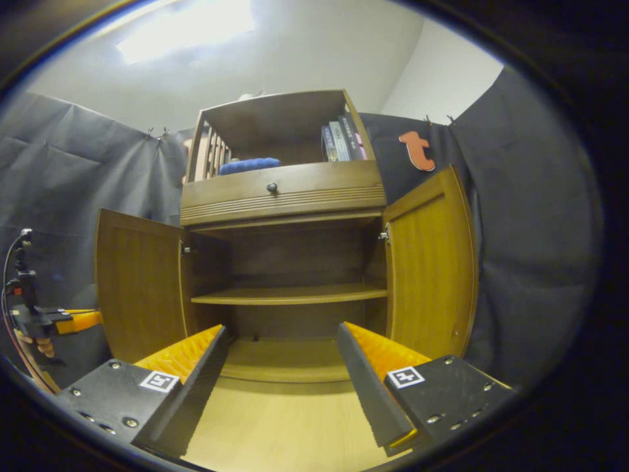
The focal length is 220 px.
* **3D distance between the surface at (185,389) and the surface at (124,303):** 36.3 cm
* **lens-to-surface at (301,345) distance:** 70.9 cm
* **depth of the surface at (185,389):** 5.4 cm
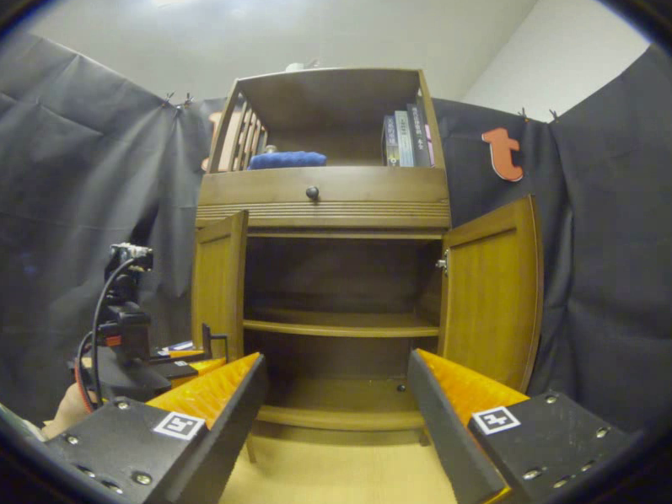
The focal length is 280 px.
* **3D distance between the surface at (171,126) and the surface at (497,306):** 131.3 cm
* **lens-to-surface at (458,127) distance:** 96.1 cm
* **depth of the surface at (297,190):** 53.6 cm
